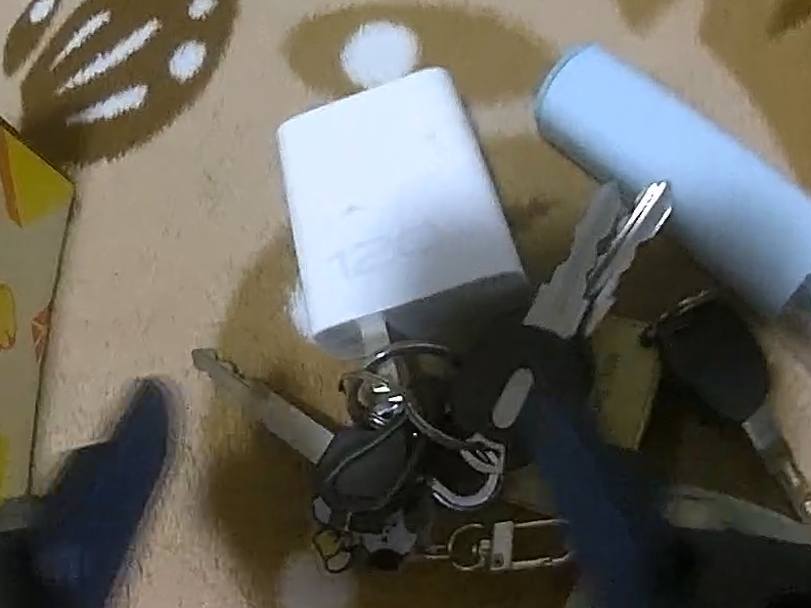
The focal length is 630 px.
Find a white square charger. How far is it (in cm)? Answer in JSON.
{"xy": [395, 209], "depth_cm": 14.8}
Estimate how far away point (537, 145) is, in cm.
16.9
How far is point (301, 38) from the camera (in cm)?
21.5
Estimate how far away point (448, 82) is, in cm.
16.1
